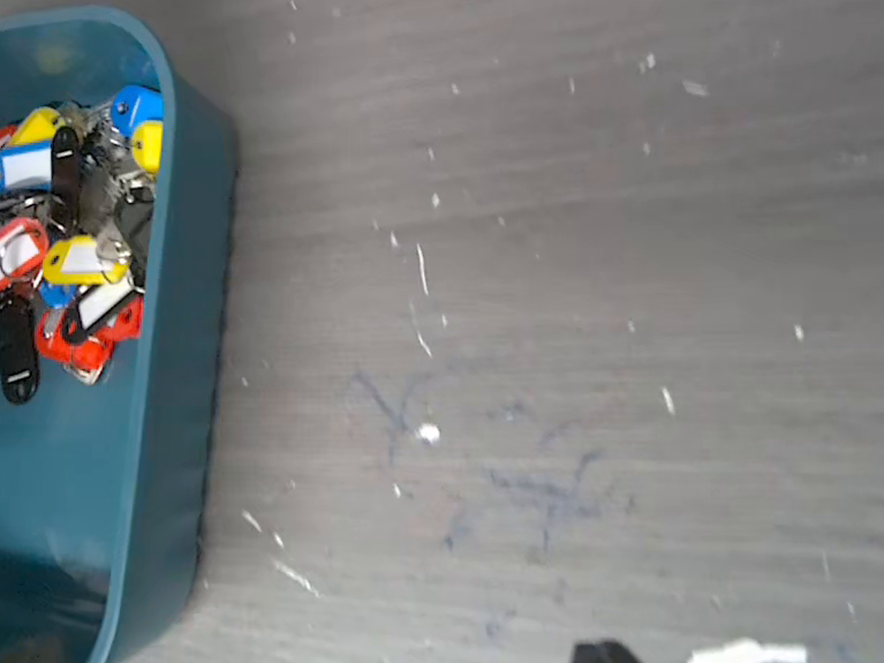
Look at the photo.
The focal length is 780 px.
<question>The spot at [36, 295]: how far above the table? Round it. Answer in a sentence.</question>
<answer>Relative to the table, the height of the spot at [36, 295] is 1 inch.</answer>
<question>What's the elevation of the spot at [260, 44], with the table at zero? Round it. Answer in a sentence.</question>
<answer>Relative to the table, the height of the spot at [260, 44] is 0 inches.</answer>
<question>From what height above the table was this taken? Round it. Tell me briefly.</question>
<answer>The camera is 11 inches above the table.</answer>
